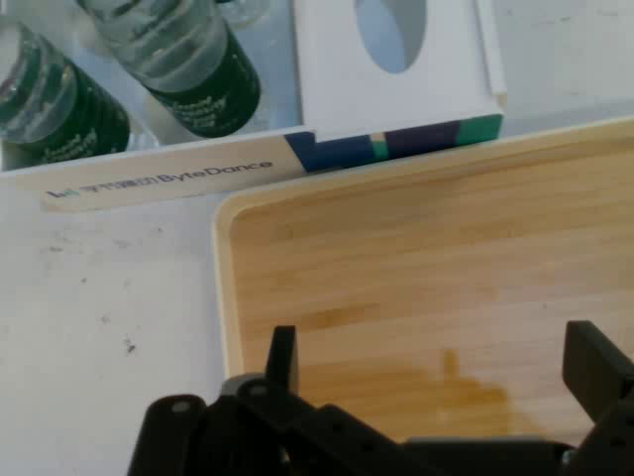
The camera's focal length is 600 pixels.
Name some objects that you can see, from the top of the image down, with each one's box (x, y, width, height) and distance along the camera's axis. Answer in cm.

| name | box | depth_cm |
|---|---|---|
| green labeled water bottle | [78, 0, 183, 138] | 31.0 |
| green labeled water bottle | [0, 16, 130, 154] | 33.6 |
| wooden tray | [215, 119, 419, 324] | 37.8 |

